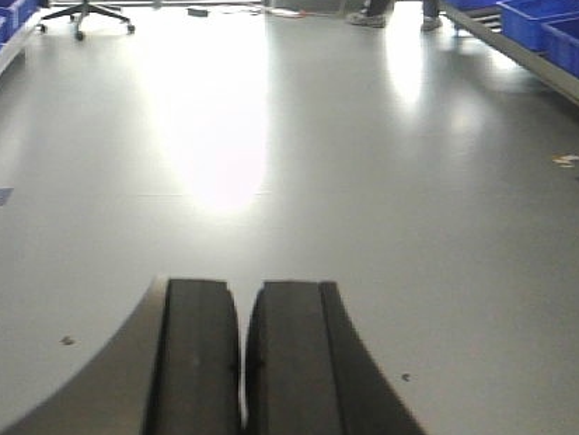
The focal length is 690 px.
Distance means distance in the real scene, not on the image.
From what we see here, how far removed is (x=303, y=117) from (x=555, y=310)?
1423mm

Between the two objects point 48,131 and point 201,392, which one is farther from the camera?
point 48,131

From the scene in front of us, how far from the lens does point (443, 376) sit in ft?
4.907

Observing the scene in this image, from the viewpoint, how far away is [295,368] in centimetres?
9.3

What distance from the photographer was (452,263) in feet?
6.212

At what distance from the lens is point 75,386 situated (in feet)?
0.283

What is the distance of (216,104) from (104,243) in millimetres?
1241

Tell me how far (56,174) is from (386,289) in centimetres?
117.7

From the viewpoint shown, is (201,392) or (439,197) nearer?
(201,392)

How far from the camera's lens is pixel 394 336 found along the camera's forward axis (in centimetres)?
160.5

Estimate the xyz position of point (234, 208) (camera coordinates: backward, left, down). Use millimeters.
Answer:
(-2122, 166, -28)

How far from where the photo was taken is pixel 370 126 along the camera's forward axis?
279.3 cm

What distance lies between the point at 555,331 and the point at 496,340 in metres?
0.142

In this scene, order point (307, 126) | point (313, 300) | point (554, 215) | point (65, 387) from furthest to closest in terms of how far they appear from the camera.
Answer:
point (307, 126), point (554, 215), point (313, 300), point (65, 387)

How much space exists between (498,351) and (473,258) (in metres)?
0.388

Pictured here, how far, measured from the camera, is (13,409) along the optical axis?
134.6cm

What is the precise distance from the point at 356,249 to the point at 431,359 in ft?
1.517

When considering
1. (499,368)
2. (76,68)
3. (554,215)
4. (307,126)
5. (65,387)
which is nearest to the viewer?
(65,387)

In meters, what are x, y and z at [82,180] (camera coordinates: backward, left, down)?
(-2.251, 0.683, -0.122)

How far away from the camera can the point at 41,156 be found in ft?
7.889

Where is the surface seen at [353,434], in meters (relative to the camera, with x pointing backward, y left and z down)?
(-0.083, -0.007, 0.025)

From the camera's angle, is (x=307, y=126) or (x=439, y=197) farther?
(x=307, y=126)

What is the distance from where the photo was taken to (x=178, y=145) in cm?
255.3
